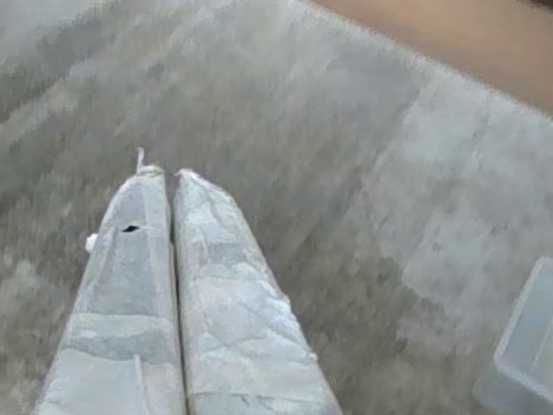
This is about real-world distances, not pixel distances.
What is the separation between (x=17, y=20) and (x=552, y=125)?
0.82 meters

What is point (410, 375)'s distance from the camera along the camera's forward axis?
0.89 meters

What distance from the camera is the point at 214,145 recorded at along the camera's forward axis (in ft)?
3.42

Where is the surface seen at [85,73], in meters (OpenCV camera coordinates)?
(-0.273, -0.193, 1.071)

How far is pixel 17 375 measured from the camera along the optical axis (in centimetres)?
74.3

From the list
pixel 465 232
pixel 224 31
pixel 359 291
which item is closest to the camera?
pixel 359 291

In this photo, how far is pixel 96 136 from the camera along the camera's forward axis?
1.00 metres

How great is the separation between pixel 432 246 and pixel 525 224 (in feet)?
0.49

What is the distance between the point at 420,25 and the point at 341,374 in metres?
0.73

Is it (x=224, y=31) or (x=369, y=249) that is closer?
(x=369, y=249)

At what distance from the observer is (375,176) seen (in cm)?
108.6

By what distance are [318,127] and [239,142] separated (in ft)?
0.41

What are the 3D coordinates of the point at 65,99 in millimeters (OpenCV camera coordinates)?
(-289, -150, 1024)

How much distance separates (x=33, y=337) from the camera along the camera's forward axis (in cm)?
77.5

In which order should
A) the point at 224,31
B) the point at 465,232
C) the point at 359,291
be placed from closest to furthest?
the point at 359,291, the point at 465,232, the point at 224,31

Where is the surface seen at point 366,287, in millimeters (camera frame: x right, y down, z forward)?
(101, 95, 954)

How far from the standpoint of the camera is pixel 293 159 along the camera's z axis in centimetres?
106.4

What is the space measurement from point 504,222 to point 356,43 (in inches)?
14.92

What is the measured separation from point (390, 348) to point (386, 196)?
23.8 cm

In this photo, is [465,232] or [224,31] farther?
[224,31]

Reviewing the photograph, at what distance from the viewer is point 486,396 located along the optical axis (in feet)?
2.93

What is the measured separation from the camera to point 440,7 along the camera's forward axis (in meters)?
1.43
